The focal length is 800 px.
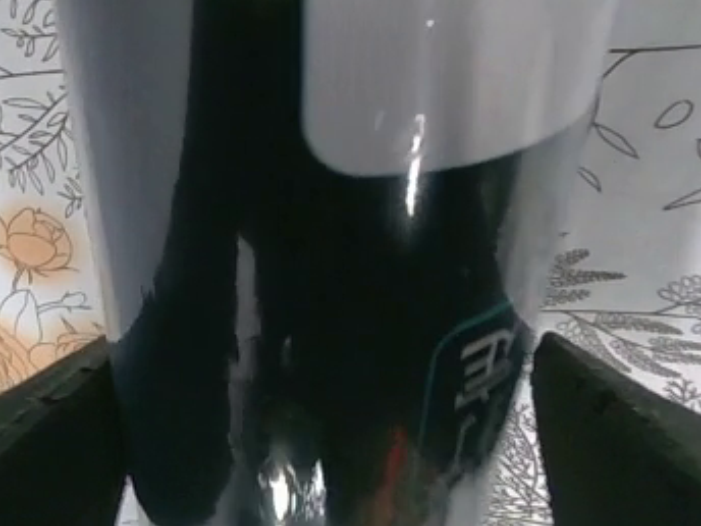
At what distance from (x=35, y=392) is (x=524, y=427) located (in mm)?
108

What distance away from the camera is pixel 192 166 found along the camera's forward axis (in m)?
0.079

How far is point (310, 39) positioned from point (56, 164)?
115mm

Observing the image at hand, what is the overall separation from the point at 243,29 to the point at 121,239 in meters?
0.033

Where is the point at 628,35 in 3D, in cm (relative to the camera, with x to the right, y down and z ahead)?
(4.3, -3.5, 12.2)

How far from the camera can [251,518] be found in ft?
0.336

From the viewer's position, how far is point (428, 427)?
98 mm

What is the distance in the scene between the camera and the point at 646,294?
0.486ft

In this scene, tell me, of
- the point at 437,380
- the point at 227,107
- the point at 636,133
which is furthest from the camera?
the point at 636,133

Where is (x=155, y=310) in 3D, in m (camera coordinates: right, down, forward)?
(-0.023, 0.006, 0.093)

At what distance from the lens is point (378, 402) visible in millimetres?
93

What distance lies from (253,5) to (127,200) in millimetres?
29

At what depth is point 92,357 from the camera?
0.406ft

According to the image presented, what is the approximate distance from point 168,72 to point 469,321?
0.143 ft

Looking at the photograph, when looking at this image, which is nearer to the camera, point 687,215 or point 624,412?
point 624,412

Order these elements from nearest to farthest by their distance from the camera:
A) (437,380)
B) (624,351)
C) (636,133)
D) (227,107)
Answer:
(227,107) → (437,380) → (636,133) → (624,351)

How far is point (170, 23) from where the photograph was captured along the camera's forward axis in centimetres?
7.1

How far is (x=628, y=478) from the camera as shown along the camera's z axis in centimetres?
9.9

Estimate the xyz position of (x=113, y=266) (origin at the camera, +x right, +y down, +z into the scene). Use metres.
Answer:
(-0.029, 0.000, 0.097)

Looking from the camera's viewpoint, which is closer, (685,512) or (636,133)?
(685,512)

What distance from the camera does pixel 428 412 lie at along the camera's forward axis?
0.097 metres

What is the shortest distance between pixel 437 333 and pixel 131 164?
0.038 metres
